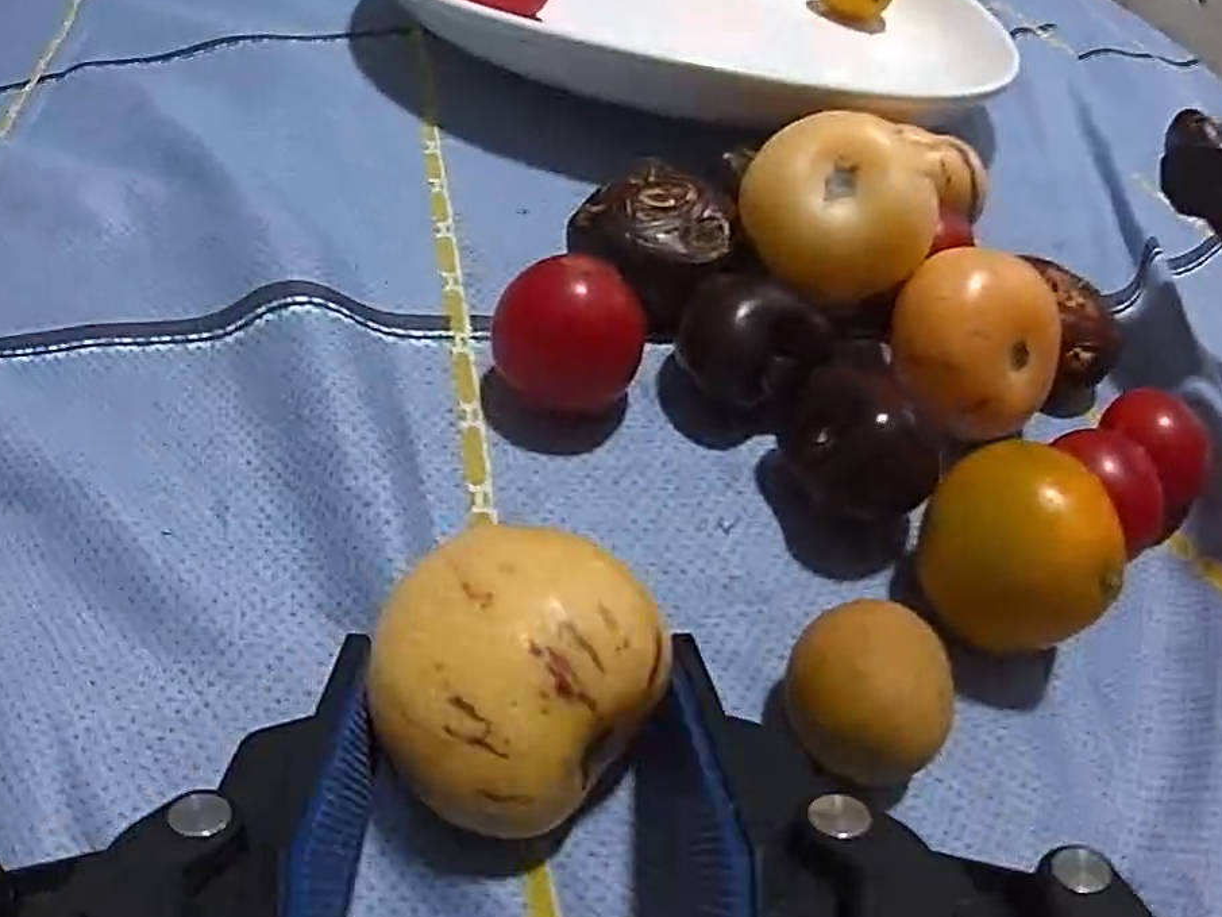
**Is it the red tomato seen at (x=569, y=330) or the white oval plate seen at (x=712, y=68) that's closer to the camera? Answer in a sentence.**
Out of the red tomato seen at (x=569, y=330) and the white oval plate seen at (x=712, y=68), closest to the camera is the red tomato.

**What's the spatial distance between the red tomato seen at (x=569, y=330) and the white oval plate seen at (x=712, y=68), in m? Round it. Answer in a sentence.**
The actual distance between the red tomato seen at (x=569, y=330) and the white oval plate seen at (x=712, y=68) is close to 0.10 m.

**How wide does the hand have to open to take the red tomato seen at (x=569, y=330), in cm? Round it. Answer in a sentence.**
The true width of the red tomato seen at (x=569, y=330) is 3 cm.

